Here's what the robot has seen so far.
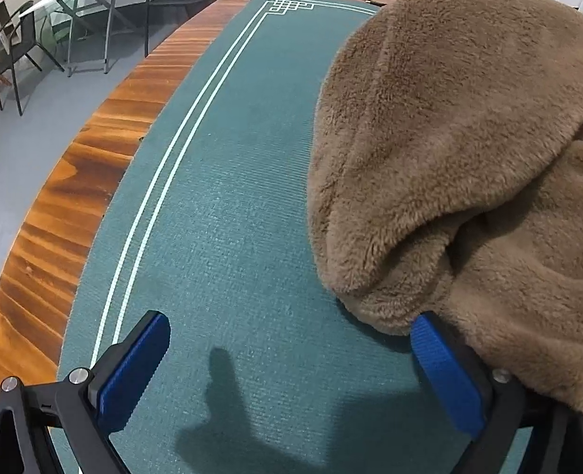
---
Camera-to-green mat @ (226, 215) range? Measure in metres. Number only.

0.168

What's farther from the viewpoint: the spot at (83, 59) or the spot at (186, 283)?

spot at (83, 59)

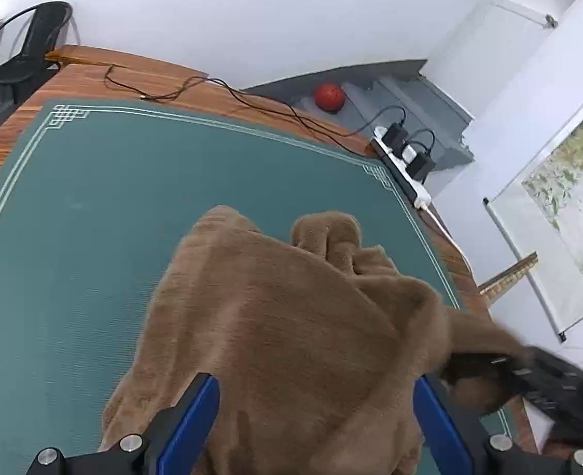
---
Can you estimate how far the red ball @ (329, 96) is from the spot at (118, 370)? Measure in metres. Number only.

2.057

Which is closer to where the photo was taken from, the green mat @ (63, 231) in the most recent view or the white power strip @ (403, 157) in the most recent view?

green mat

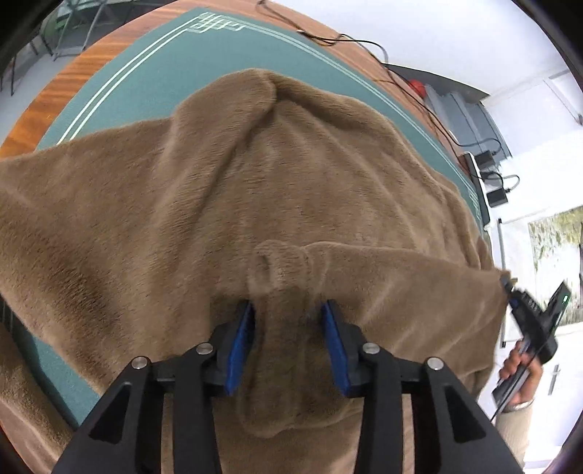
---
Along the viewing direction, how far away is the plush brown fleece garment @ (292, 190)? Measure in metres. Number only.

0.147

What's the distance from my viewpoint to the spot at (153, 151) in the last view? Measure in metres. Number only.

0.121

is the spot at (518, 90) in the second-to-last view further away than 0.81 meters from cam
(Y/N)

Y

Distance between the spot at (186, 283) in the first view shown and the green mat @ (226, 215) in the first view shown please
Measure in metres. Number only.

0.047

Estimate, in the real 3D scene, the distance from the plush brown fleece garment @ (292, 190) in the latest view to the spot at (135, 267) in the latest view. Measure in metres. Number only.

0.111

